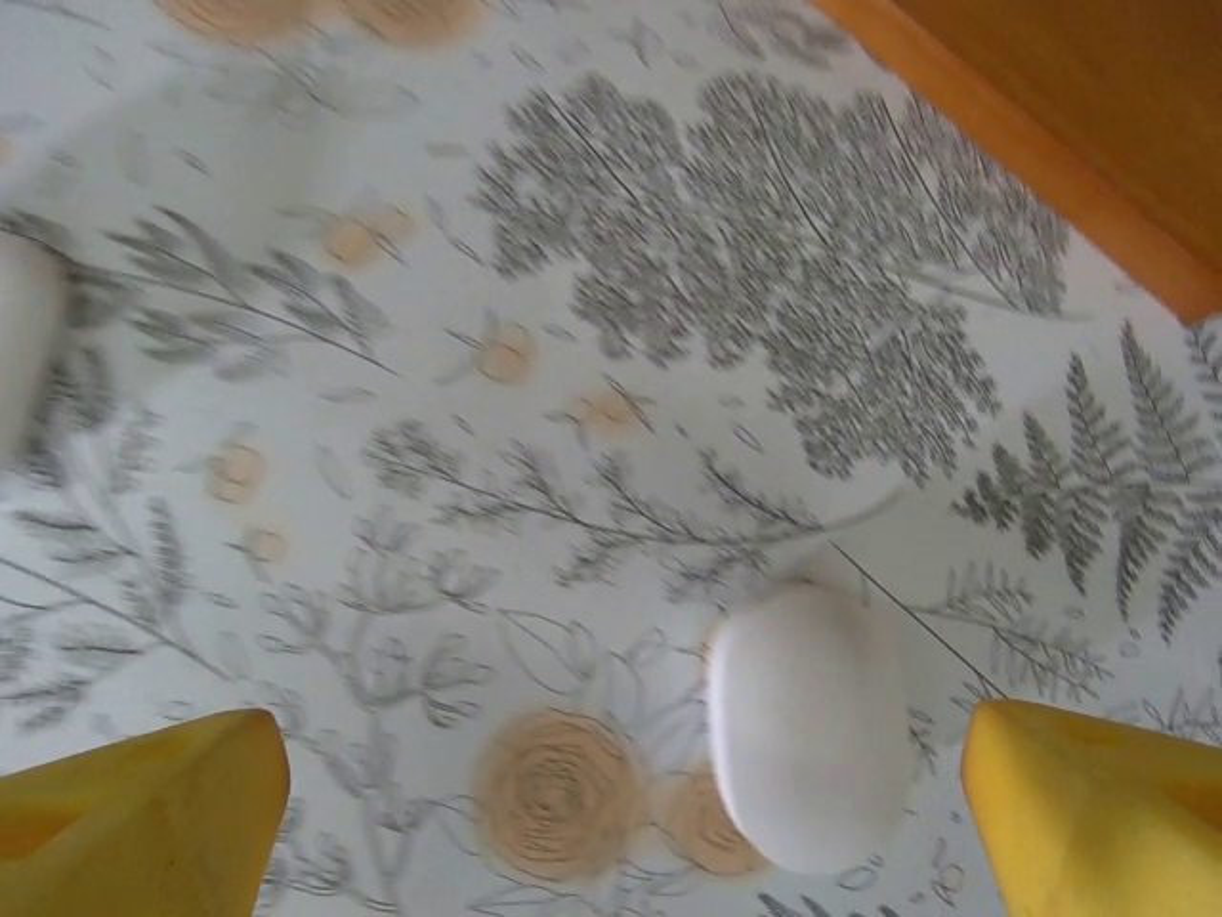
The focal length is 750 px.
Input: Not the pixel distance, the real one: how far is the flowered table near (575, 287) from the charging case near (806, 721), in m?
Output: 0.113 m.
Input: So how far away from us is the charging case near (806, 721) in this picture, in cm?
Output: 15.4 cm.
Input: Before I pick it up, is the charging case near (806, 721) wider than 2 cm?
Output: Yes.
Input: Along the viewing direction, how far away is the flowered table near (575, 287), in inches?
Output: 7.3 in.
